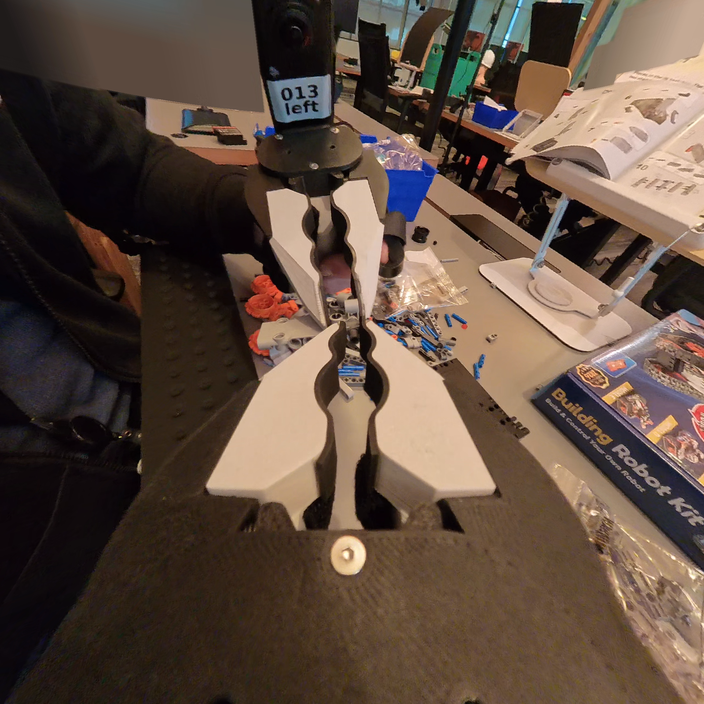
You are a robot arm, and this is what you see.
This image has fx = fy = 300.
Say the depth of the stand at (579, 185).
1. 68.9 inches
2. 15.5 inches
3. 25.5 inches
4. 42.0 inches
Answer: 2
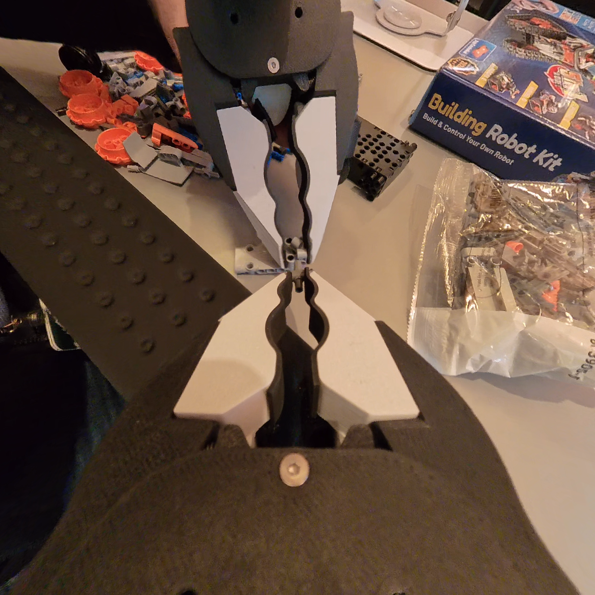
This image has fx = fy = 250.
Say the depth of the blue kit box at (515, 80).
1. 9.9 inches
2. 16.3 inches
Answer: 1
